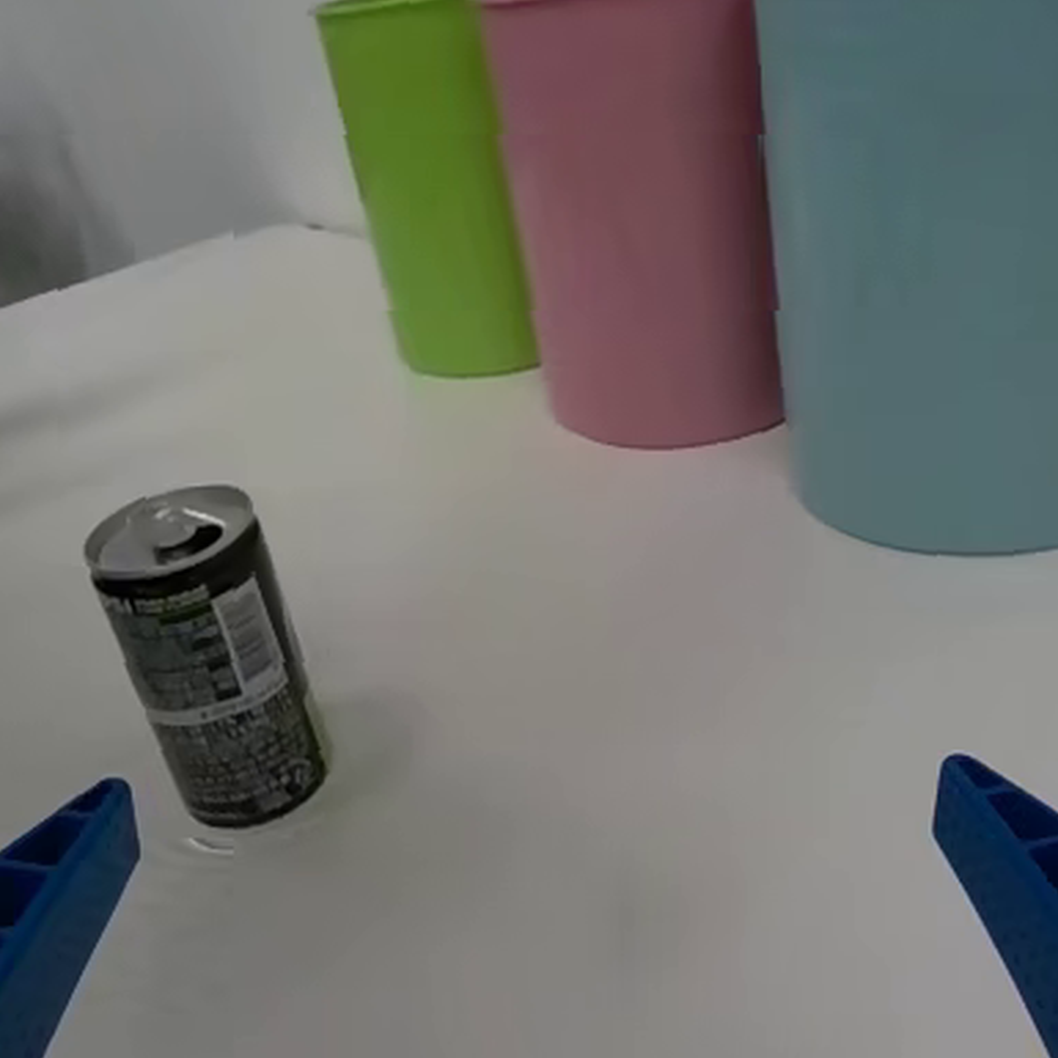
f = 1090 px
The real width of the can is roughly 50 millimeters.
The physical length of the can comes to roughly 112 millimeters.
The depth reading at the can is 324 millimeters.
